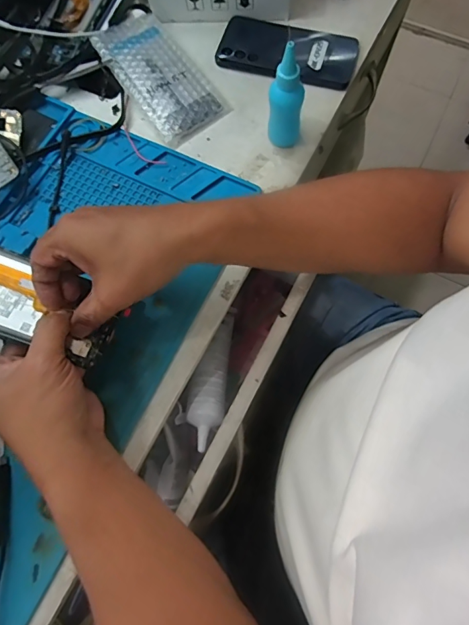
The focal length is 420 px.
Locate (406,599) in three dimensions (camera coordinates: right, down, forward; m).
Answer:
(0.087, 0.142, 0.233)

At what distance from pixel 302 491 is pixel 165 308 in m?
0.20

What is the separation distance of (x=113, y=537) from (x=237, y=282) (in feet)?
0.74

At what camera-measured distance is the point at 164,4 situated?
473mm

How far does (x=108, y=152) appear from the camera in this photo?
452 mm

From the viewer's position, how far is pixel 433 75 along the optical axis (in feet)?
4.31

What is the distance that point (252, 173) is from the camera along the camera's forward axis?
17.41 inches

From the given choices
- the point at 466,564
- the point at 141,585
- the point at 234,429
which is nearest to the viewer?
the point at 466,564

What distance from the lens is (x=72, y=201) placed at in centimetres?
44.0

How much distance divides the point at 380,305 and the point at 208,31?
1.428 ft

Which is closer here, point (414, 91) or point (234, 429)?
point (234, 429)

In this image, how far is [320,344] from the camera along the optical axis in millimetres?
576

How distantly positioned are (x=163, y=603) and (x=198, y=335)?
199mm

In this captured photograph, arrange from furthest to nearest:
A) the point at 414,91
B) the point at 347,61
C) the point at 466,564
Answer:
the point at 414,91, the point at 347,61, the point at 466,564

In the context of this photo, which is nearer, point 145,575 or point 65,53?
point 145,575

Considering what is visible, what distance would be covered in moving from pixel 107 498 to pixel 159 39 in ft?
1.60

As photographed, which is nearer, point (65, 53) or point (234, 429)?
point (234, 429)

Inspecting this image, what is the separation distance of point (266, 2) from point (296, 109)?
0.19m

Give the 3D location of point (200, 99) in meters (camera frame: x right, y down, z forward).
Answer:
(-0.040, -0.248, 0.458)

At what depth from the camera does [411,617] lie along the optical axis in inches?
8.93

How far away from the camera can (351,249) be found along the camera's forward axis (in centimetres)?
33.9

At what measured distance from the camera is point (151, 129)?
1.495 feet

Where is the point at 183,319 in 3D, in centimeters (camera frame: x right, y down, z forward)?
(-4.9, 0.4, 41.0)
